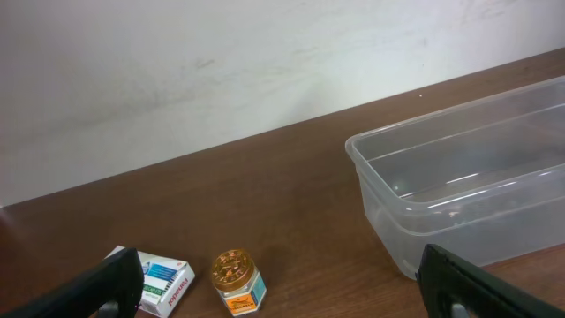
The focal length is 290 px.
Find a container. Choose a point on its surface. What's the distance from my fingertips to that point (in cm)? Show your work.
Where the fingertips would meet: pixel (280, 261), depth ≈ 9.5 cm
Container: pixel (460, 167), depth ≈ 34.7 cm
Ahead = object depth - fingertip depth = 34.7 - 9.5 = 25.2 cm
Right of the fingertips ≈ 21.6 cm
Down from the fingertips ≈ -2.5 cm
Straight-line distance = sqrt(ahead^2 + right^2 + down^2) = sqrt(25.2^2 + 21.6^2 + (-2.5)^2) = 33.3 cm
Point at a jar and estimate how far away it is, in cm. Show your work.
Location: (236, 275)
Edge pixels: (219, 293), (258, 271)
Span in the image = sqrt((258 - 219)^2 + (293 - 271)^2) = 45 px
Actual span ≈ 3.8 cm
Depth = focal length * actual span / span in the image = 290 * 3.8 / 45 = 24.5 cm
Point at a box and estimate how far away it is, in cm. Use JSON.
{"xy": [168, 272], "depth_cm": 30.2}
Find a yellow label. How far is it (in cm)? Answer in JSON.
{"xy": [242, 304], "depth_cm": 26.3}
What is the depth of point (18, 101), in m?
0.524
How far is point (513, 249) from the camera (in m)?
0.253
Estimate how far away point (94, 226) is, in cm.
46.9
